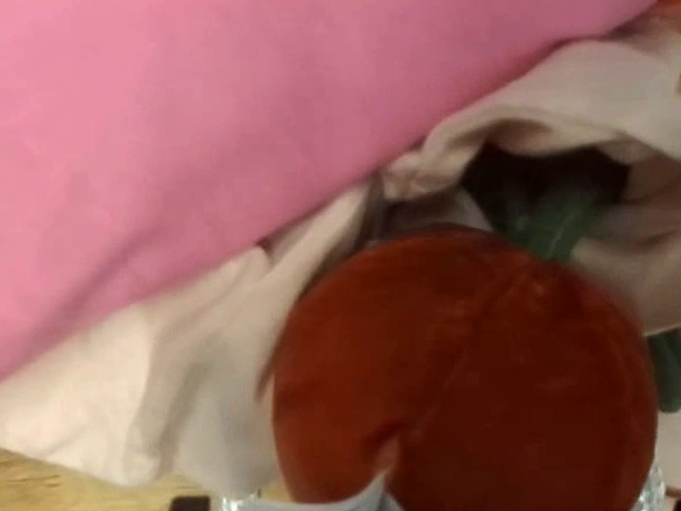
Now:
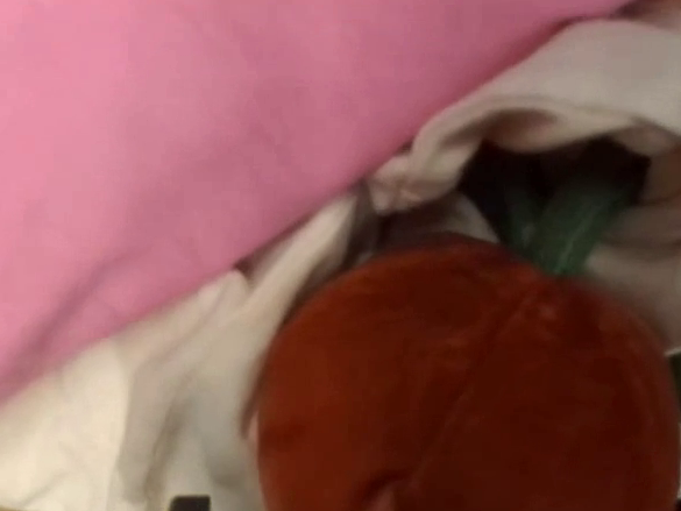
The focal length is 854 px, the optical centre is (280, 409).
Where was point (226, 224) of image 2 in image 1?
[251, 205]
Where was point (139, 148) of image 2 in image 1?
[175, 133]
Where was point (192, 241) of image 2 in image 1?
[219, 220]
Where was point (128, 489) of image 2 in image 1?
[145, 443]
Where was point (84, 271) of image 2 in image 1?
[119, 242]
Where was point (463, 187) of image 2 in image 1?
[465, 184]
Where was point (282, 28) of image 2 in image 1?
[311, 33]
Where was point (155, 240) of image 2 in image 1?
[185, 217]
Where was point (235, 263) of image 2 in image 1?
[258, 241]
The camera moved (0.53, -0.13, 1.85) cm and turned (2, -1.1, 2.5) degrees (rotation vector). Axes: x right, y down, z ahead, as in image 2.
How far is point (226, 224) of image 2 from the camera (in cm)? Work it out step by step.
Match in image 1: (251, 205)
Lens distortion: small
Corrected for the turn = (251, 205) rotated by (-2, 1.1, -2.5) degrees = (259, 237)
Disparity in x = 259 - 226 = 33 px
Pixels from centre = 259 - 280 = -21 px
Depth = (focal length * move right - pixels from centre * move ahead) / disparity = (854 * 0.53 - (-21) * 1.85) / 33 = (452.62 - (-38.85)) / 33 = 491.47 / 33 = 14.9 cm
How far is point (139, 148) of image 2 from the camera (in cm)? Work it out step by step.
Match in image 1: (175, 133)
Lens distortion: small
Corrected for the turn = (175, 133) rotated by (-2, 1.1, -2.5) degrees = (181, 171)
Disparity in x = 181 - 139 = 42 px
Pixels from centre = 181 - 280 = -99 px
Depth = (focal length * move right - pixels from centre * move ahead) / disparity = (854 * 0.53 - (-99) * 1.85) / 42 = (452.62 - (-183.15)) / 42 = 635.77 / 42 = 15.1 cm
